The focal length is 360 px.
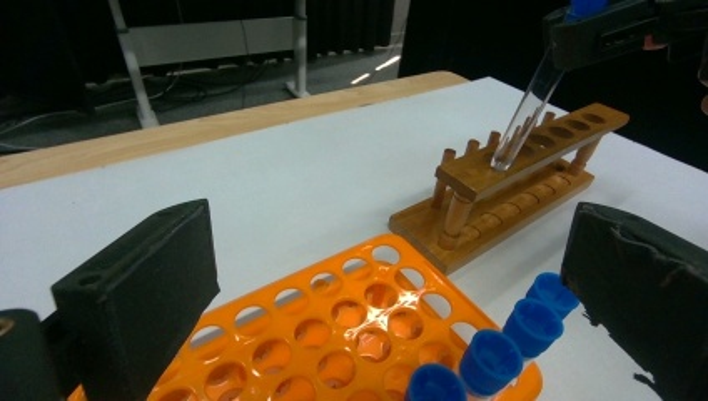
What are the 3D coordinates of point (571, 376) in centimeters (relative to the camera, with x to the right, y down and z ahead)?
(13.9, 11.2, 23.0)

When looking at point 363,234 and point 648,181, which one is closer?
point 363,234

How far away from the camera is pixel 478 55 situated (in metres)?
1.317

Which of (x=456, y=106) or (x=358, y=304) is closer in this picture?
(x=358, y=304)

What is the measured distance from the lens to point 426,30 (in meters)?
1.506

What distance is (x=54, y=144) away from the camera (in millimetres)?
1461

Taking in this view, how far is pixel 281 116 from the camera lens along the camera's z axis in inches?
19.97

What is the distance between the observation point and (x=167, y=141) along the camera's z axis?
1.423 feet

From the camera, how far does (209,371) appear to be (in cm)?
16.5

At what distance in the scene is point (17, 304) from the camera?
0.767ft

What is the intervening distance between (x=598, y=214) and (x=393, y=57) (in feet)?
9.179

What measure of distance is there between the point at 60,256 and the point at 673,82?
1.099 metres

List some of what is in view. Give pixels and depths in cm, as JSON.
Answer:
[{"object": "orange rack", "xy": [334, 326], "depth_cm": 18.8}, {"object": "wooden rack", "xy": [510, 179], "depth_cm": 25.0}]

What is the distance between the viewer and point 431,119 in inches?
19.53

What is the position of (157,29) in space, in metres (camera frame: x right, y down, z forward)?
(-0.802, -0.702, 1.467)

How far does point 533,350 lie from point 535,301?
0.055ft

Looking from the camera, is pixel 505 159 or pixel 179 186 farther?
pixel 179 186

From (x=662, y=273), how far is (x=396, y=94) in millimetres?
574
